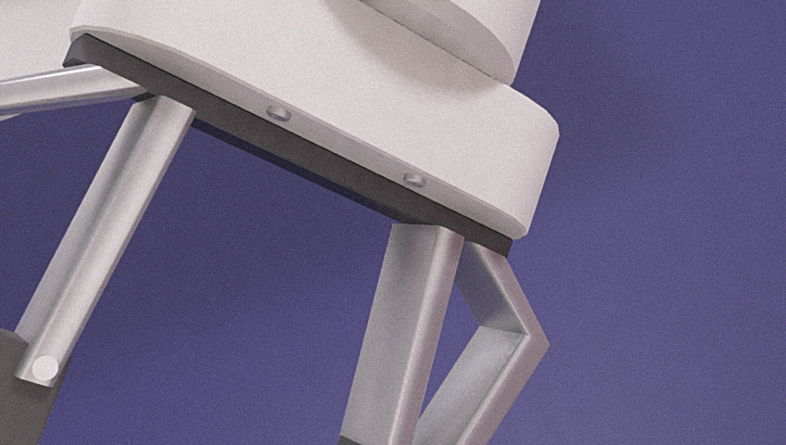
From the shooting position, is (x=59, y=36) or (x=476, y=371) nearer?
(x=476, y=371)

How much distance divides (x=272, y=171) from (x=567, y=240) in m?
0.467

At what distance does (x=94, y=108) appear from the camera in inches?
59.80

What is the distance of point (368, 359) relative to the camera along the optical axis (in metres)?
0.222

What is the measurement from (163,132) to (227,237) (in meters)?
1.246

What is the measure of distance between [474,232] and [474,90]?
0.037 m

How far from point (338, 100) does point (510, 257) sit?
1.222m

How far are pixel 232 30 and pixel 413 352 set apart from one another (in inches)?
3.20

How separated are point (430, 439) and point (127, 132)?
3.97 inches

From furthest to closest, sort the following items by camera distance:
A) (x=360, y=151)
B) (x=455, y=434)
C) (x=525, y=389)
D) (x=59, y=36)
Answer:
(x=525, y=389) → (x=59, y=36) → (x=455, y=434) → (x=360, y=151)

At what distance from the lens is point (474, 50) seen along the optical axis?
0.636 feet

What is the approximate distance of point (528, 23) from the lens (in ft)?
0.673

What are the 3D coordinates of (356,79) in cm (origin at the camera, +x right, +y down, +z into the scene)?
(-0.7, -2.9, 18.7)

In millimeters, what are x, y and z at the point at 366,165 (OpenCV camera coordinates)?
(-6, -13, 206)

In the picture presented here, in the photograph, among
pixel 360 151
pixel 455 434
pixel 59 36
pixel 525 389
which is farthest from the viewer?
pixel 525 389

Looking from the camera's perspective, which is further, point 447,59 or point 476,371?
point 476,371

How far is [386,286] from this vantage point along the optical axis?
8.83 inches

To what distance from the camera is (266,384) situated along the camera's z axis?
130.1cm

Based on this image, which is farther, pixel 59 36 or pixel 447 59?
pixel 59 36

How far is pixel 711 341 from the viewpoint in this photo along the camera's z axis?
132.8 centimetres

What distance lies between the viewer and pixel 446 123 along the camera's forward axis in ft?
0.651

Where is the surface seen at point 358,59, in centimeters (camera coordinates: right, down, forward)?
(-0.7, -3.3, 18.8)

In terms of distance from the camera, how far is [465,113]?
20.1 centimetres
